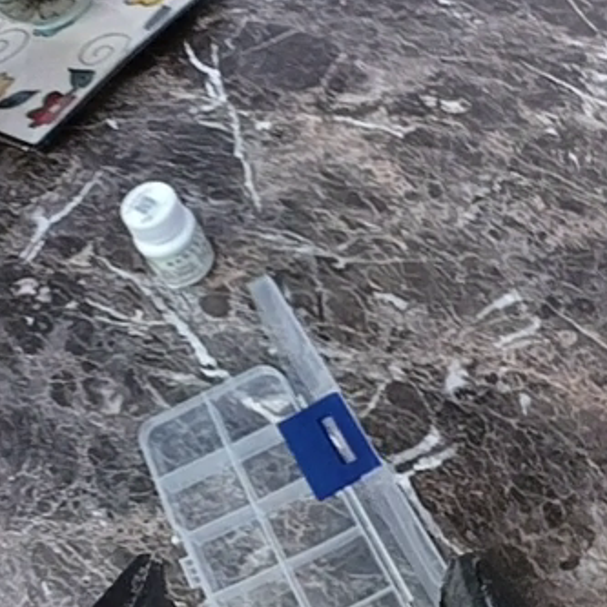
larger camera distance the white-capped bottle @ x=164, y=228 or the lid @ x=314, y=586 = the white-capped bottle
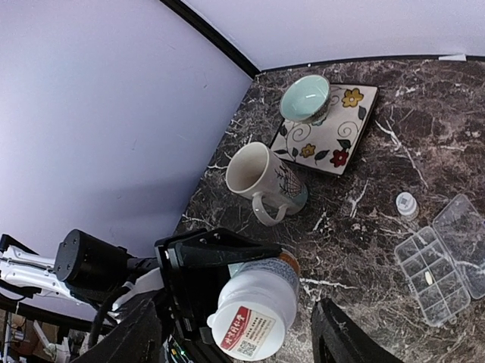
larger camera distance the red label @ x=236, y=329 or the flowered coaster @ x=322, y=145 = the flowered coaster
